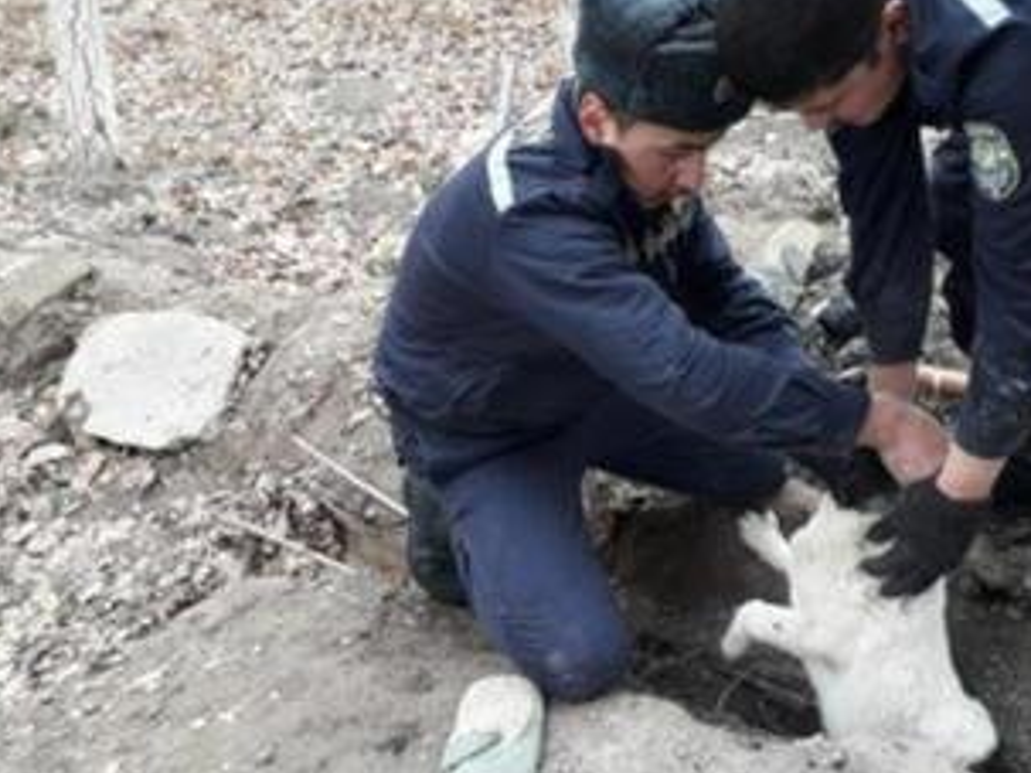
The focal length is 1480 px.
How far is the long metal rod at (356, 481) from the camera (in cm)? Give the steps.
Edges: (289, 437), (407, 513)
True size ≈ 41.2 cm
Size in pixels = √((407 − 289)² + (513 − 437)²) = 140 px
Depth = focal length × true size ÷ size in pixels = 1480 × 41.2 ÷ 140 = 435.5 cm
